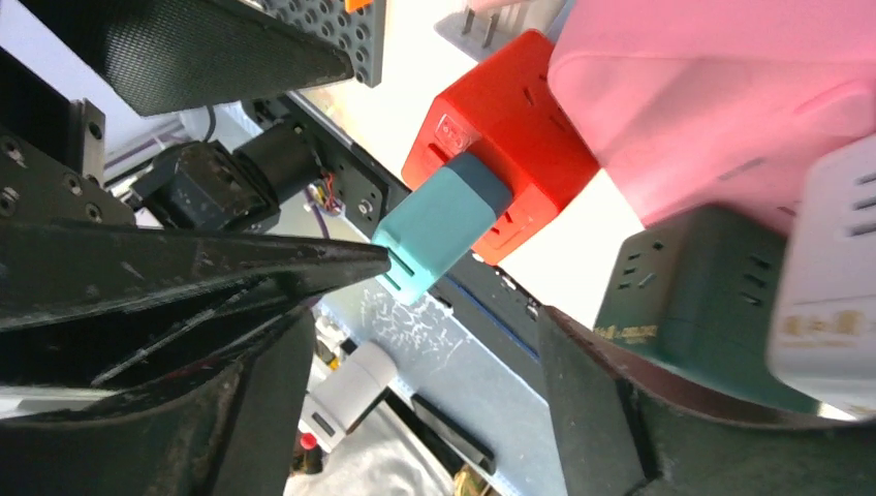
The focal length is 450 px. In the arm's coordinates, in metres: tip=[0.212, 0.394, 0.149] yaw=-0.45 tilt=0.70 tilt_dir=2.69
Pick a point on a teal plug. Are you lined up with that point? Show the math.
Teal plug: pixel (434, 233)
Going straight down, the gripper lands at: (505, 234)
Gap right in the picture ≈ -0.007 m
Gap up in the picture ≈ 0.024 m
Picture right, in the arm's axes = (cos(yaw), sin(yaw)) = (cos(-0.45), sin(-0.45)) = (0.900, -0.435)
Picture up, in the arm's axes = (-sin(yaw), cos(yaw)) = (0.435, 0.900)
Move = gap right * picture right + gap up * picture up = -0.007 * (0.900, -0.435) + 0.024 * (0.435, 0.900) = (0.004, 0.025) m
Target = tip + move = (0.212, 0.394) + (0.004, 0.025) = (0.216, 0.419) m
Distance to move = sqrt(0.004^2 + 0.025^2) = 0.025 m
Lined up (within 0.02 m)? 0.025 >= 0.02, so no
